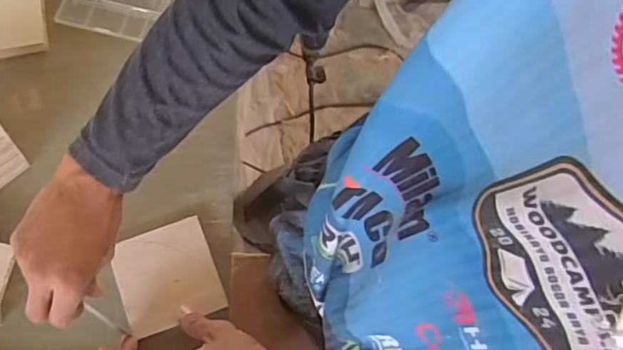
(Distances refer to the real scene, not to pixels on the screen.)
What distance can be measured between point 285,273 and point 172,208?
14.1 centimetres

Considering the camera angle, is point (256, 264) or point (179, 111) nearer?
point (179, 111)

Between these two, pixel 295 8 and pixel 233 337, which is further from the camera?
pixel 233 337

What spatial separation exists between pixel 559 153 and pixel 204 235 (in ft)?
1.252

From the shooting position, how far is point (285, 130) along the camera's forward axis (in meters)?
1.444

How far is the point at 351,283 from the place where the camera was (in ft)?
1.500

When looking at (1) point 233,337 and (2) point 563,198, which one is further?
(1) point 233,337

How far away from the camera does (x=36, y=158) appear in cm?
57.8

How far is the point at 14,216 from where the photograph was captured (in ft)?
1.827

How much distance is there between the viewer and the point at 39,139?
587mm

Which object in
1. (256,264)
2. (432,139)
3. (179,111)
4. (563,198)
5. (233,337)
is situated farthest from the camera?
(256,264)

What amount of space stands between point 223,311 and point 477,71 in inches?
13.66

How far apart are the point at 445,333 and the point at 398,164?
0.385 ft

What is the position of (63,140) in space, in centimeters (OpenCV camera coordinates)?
(-28.1, -3.9, 59.3)

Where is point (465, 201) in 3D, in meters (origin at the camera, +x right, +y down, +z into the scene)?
(0.086, 0.015, 0.340)

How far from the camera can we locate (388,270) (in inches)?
16.06

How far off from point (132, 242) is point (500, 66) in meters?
0.397

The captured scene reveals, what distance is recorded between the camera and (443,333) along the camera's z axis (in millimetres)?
393

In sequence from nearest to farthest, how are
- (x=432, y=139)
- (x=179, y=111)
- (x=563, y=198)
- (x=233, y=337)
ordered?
(x=563, y=198)
(x=432, y=139)
(x=179, y=111)
(x=233, y=337)

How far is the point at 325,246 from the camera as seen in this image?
449mm

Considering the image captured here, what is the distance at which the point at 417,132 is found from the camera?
1.241 feet

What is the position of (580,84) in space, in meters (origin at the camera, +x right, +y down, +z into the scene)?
(0.116, -0.040, 0.268)
